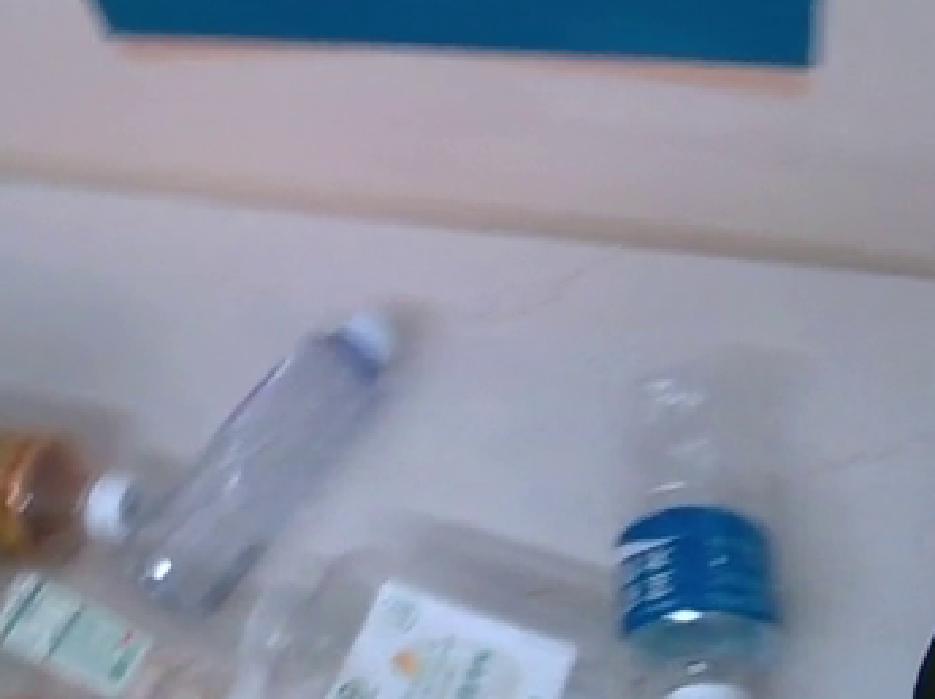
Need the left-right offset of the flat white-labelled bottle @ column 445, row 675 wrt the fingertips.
20mm to the right
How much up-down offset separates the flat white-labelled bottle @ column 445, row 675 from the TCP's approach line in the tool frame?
262mm down
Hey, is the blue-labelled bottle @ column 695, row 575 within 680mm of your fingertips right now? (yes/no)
yes
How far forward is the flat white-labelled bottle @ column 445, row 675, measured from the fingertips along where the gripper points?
234mm
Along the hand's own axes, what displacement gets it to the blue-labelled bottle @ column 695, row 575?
116mm to the right; 220mm down; 246mm forward
